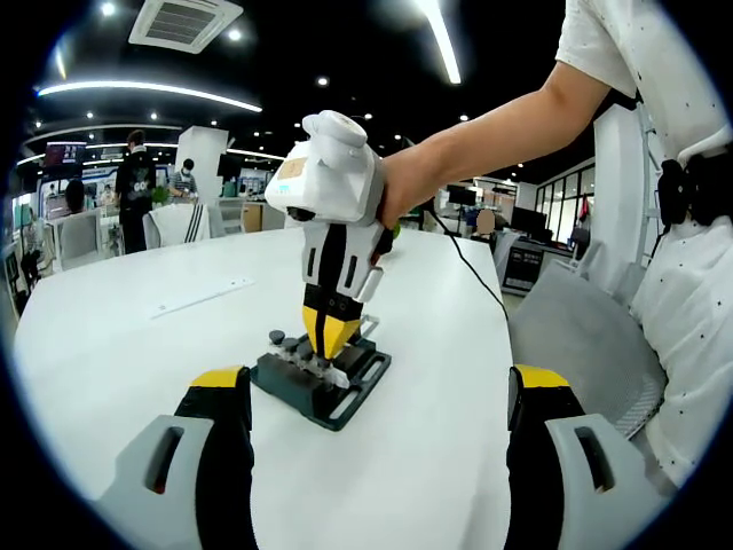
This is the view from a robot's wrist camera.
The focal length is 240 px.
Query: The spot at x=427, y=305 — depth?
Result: 54.4 centimeters
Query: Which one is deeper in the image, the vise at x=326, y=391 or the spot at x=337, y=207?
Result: the vise at x=326, y=391
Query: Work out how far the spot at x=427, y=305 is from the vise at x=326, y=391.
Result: 36.6 centimeters
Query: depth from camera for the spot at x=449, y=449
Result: 18.4 centimeters
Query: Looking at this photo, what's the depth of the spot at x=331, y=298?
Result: 20.8 centimeters
